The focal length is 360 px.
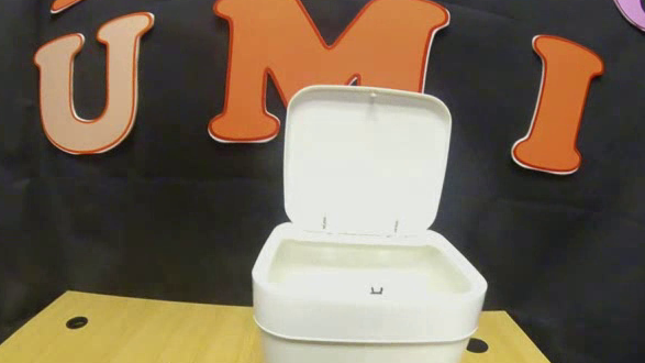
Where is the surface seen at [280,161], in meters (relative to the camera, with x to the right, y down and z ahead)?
(-0.065, -0.038, 0.551)

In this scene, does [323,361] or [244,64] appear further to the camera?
[244,64]

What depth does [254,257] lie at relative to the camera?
60.2 cm

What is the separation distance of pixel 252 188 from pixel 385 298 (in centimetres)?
38.1

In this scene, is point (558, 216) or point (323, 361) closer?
point (323, 361)

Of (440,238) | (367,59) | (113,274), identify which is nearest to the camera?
(440,238)

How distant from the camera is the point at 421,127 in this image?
397mm

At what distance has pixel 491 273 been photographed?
58.9cm

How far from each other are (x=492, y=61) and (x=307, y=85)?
11.51 inches

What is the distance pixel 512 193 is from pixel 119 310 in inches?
31.66

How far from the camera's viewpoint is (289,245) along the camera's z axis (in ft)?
1.197

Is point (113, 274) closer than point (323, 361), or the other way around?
point (323, 361)

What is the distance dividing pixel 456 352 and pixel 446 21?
51.3 centimetres

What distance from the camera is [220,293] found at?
0.623m

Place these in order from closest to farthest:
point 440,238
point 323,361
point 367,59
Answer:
point 323,361
point 440,238
point 367,59

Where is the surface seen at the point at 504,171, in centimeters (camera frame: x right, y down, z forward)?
(30.0, -3.5, 53.6)

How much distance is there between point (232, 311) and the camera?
634 mm

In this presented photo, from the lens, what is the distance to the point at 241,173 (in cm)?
56.0

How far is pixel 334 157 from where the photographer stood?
405 millimetres

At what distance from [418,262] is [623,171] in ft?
1.713

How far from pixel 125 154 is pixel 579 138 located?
790 mm

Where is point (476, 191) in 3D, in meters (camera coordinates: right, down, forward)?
(0.254, 0.010, 0.550)

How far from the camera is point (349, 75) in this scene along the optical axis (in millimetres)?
505
